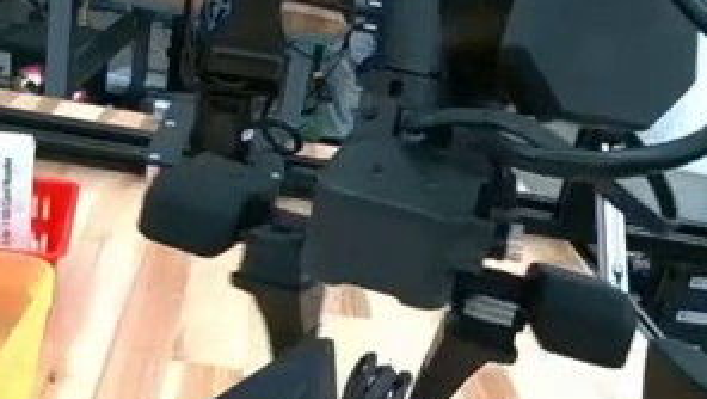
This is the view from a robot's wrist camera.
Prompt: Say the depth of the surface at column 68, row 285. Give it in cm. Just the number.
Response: 52.9

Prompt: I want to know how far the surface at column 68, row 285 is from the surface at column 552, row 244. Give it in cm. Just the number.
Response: 46.5

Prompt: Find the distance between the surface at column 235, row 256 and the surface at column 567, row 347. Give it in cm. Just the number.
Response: 37.8

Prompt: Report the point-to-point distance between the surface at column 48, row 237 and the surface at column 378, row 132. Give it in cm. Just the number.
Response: 33.7

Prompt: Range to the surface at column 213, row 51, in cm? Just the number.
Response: 67.9

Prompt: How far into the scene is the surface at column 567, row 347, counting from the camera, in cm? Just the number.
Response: 27.8

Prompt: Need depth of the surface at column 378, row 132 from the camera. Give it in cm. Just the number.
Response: 27.7

